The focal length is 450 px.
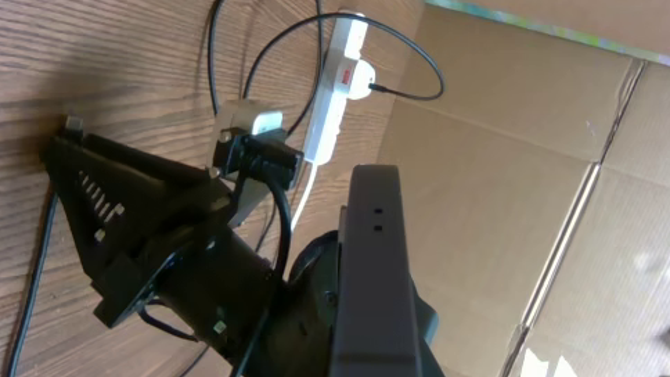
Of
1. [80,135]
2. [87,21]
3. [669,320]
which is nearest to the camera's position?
[87,21]

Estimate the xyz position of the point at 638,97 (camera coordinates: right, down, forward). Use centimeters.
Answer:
(58.8, -17.5, 84.4)

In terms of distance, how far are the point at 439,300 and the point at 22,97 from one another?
3.089 ft

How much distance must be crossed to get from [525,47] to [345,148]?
0.443m

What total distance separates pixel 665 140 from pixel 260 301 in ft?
2.990

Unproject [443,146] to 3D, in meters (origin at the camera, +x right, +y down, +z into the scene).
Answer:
(0.241, -0.093, 0.989)

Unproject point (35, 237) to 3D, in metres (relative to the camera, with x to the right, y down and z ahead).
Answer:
(-0.186, 0.031, 0.284)

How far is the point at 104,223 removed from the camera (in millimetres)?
249

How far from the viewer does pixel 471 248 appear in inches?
39.16

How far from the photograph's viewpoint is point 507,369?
1.003 m

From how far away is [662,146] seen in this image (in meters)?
0.839

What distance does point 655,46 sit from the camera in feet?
2.558

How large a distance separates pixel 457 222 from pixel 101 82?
83.9 cm

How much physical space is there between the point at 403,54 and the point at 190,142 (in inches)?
26.19

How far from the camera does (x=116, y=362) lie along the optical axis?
1.331 feet

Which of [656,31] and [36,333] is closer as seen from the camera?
[36,333]

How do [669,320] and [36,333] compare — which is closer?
[36,333]

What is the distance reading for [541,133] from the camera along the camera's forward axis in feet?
2.997

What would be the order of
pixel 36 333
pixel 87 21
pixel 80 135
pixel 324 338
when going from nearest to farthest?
pixel 324 338 → pixel 87 21 → pixel 80 135 → pixel 36 333

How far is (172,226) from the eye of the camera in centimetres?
23.9

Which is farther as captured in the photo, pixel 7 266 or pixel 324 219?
pixel 324 219

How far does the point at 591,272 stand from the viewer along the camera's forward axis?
912 millimetres

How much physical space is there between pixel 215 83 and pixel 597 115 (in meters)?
0.791
